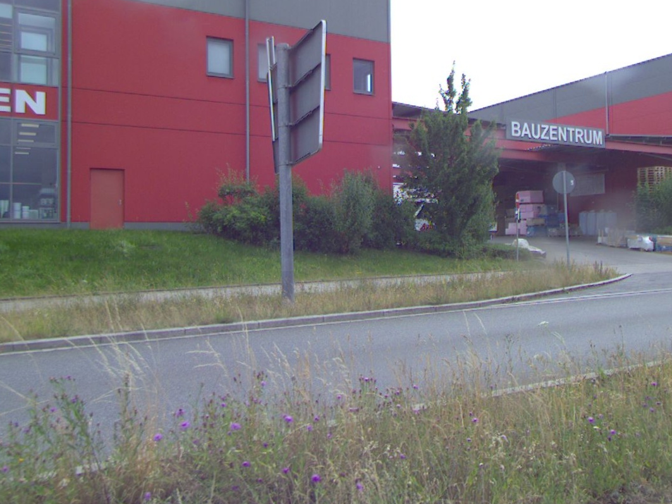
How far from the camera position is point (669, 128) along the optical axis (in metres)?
39.4

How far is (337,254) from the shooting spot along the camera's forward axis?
20.1 meters

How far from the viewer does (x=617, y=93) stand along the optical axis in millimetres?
42545

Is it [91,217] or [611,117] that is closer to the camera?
[91,217]

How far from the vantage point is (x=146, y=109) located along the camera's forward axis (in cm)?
2287

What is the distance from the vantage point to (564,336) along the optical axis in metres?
8.29

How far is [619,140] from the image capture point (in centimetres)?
3657

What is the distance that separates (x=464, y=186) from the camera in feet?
73.5

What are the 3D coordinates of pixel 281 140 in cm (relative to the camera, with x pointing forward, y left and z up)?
(1238, 110, 216)

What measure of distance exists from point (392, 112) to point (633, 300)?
729 inches

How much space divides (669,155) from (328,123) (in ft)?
82.0

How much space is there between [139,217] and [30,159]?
42.9 ft

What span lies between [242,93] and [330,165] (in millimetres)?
4825

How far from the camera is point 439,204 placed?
22784 millimetres

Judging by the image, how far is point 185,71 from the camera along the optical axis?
23538mm

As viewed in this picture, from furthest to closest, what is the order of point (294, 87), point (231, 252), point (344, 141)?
1. point (344, 141)
2. point (231, 252)
3. point (294, 87)

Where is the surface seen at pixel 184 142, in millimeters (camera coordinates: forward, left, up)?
(23545, 5814, 4024)

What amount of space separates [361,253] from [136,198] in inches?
344

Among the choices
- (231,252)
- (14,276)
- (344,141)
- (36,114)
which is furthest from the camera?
(344,141)

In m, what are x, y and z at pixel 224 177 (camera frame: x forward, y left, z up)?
(24.36, 4.43, 2.84)

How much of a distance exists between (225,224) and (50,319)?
11.3m

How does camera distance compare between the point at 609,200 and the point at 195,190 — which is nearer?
the point at 195,190

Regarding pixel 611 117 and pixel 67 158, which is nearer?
pixel 67 158
